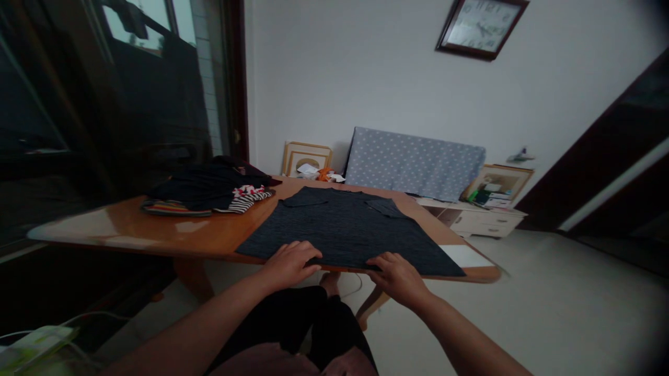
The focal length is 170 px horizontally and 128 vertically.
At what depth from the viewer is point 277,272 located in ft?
1.001

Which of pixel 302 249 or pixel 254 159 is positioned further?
pixel 254 159

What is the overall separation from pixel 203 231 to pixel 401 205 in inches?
31.61

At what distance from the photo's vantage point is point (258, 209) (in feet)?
1.991

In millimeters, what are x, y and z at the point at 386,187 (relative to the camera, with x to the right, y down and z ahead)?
(530, -78, 1741)

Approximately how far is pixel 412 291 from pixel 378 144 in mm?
1465

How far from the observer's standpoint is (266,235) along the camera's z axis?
47.2cm

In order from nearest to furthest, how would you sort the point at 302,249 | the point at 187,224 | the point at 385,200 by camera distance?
1. the point at 302,249
2. the point at 187,224
3. the point at 385,200

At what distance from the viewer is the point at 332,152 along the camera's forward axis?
1741 millimetres

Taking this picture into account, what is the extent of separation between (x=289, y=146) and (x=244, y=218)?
1419mm

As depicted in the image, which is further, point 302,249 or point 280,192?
point 280,192

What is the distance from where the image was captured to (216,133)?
142.4cm

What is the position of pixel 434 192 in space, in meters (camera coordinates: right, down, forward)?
(1.090, -0.003, 1.844)

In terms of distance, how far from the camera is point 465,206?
5.950 feet

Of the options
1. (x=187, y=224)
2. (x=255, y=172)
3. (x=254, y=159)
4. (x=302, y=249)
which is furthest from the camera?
(x=254, y=159)

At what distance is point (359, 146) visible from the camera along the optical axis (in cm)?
148.8

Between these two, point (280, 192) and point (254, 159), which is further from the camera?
point (254, 159)

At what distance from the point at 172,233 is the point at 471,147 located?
7.154ft

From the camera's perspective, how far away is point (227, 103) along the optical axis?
1.257 meters

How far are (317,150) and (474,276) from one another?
67.12 inches

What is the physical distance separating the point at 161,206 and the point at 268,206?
311mm

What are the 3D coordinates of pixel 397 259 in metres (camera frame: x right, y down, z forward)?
(0.137, 0.200, 0.374)

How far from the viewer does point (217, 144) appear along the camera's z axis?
1.459m
